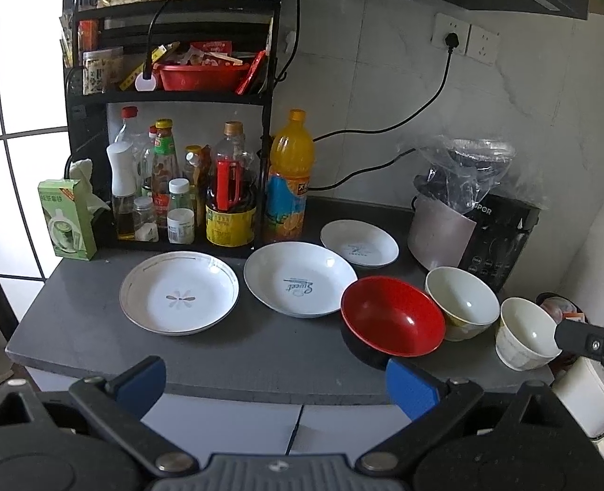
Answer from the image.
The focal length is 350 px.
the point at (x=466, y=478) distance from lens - 5.1 centimeters.
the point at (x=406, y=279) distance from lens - 74.9 centimeters.
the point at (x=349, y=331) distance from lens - 49.8 centimeters.
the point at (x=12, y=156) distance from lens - 76.7 centimeters.
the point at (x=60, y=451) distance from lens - 5.1 centimeters.
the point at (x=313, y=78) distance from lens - 73.9 centimeters.
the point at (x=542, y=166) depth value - 87.3 centimeters.
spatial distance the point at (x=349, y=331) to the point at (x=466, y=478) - 45.5 centimeters.
